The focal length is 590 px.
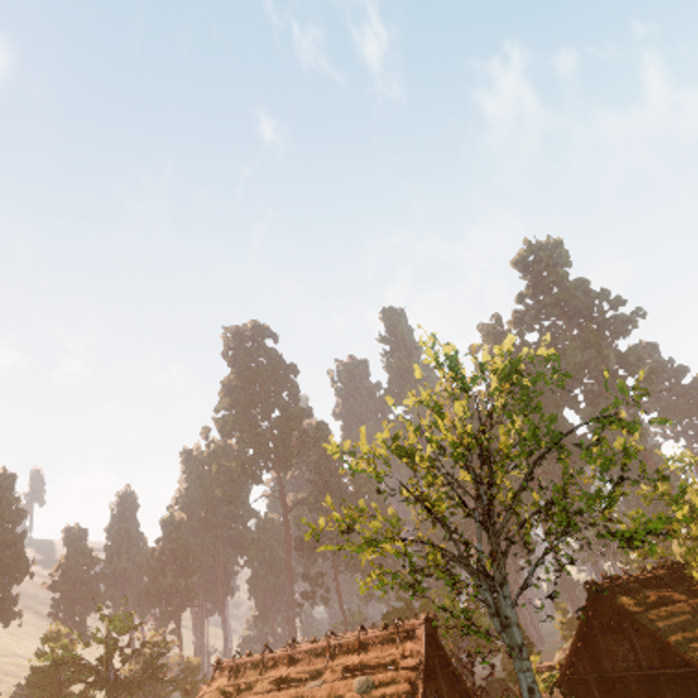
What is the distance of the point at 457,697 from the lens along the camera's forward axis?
29.2 metres

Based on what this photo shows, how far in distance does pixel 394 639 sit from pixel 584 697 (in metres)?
12.6

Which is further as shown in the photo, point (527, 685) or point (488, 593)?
point (488, 593)

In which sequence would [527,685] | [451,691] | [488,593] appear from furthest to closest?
[451,691] → [488,593] → [527,685]

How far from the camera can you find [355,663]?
27517 millimetres

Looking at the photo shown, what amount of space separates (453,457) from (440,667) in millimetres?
14728

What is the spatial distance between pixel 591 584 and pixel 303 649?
15.5 meters

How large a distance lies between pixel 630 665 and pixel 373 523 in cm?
1598

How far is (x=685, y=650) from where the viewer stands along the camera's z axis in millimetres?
29188

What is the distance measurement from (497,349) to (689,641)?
65.1 feet

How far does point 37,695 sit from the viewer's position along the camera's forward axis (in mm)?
58306

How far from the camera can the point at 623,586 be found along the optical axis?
32.9m

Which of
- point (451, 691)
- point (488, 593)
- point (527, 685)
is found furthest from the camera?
point (451, 691)

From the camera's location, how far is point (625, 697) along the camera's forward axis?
31.2 meters

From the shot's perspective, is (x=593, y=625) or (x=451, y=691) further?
(x=593, y=625)

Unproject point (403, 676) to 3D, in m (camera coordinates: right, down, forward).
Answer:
(2.14, 13.88, 25.79)

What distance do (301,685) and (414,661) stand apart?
19.4ft

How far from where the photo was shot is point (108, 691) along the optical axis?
4981cm

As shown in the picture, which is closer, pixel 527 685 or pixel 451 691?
pixel 527 685

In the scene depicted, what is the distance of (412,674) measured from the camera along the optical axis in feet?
84.5

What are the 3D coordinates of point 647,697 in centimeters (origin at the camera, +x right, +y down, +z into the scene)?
(1420, 1679, 3031)

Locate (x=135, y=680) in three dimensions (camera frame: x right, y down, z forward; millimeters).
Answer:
(-19289, 29443, 52281)

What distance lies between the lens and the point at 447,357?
62.9ft
